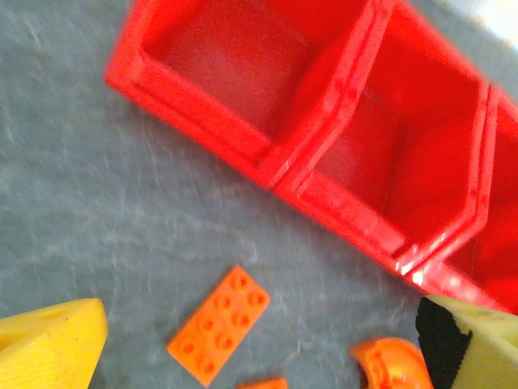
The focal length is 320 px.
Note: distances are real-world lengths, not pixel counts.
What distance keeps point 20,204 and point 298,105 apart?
182 millimetres

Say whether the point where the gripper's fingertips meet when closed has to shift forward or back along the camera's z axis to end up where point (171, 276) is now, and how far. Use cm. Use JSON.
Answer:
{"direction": "forward", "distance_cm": 10.3}

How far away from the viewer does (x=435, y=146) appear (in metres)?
0.27

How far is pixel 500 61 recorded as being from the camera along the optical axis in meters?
0.47

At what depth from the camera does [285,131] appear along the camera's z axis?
209 millimetres

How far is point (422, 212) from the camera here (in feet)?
0.79

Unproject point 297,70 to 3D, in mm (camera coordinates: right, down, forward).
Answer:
(38, -112, 285)

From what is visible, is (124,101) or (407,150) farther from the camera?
(407,150)

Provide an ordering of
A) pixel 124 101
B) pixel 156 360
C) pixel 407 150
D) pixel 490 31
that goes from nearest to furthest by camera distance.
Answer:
pixel 156 360
pixel 124 101
pixel 407 150
pixel 490 31

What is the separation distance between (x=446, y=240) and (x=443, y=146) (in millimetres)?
86

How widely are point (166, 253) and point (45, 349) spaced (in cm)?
12.8

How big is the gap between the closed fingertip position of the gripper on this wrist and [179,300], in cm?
11.5

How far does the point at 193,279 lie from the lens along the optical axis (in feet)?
0.66

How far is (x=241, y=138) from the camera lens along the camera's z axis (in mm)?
197

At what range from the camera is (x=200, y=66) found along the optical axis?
24.2cm

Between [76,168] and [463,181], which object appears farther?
[463,181]

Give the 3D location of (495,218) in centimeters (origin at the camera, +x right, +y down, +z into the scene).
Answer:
(24.5, 2.4, 32.0)

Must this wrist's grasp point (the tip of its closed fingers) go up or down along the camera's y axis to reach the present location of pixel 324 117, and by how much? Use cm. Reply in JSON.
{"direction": "up", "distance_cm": 8.0}

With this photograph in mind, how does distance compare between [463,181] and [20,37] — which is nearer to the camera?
[20,37]

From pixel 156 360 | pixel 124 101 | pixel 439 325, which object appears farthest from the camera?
pixel 124 101

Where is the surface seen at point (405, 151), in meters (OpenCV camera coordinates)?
(0.144, -0.041, 0.302)

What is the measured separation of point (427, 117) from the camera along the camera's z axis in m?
0.30

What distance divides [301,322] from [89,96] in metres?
0.21

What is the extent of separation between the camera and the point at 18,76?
0.19 metres

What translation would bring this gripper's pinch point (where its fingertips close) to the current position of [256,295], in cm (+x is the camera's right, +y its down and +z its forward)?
(0.0, 3.0, 11.2)

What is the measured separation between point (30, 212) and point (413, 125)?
12.83 inches

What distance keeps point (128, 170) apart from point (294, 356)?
16.5cm
